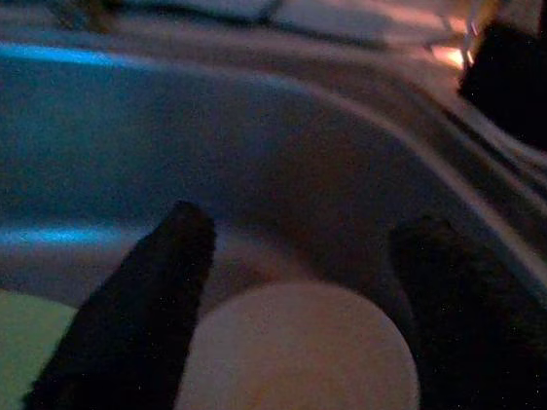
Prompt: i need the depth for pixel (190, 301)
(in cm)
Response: 7.9 centimeters.

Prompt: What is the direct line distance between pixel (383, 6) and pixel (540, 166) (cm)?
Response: 22.9 centimeters.

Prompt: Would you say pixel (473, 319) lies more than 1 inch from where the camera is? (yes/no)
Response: Yes.

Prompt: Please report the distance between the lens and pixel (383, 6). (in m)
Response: 0.370 meters.

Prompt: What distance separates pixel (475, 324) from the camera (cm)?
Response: 6.6 centimeters.

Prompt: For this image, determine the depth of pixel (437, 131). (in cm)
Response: 25.4 centimeters.

